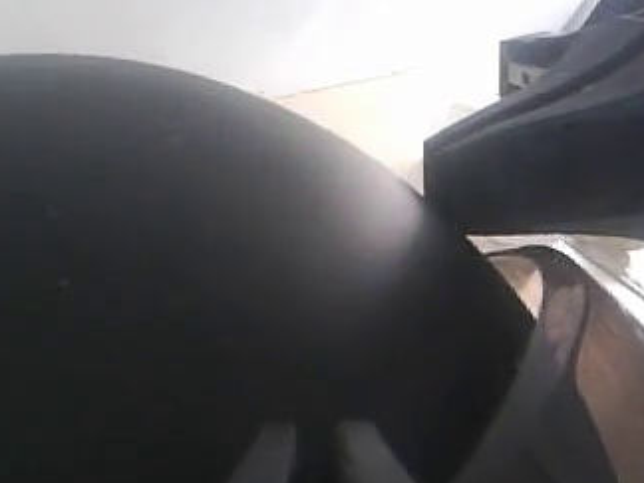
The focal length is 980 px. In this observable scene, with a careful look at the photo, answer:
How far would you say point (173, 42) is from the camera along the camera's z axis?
0.998 meters

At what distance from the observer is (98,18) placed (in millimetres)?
876

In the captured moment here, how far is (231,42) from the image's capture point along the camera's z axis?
1.092 metres

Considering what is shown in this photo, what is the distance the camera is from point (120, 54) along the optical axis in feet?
3.069

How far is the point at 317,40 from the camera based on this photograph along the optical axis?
4.107 ft
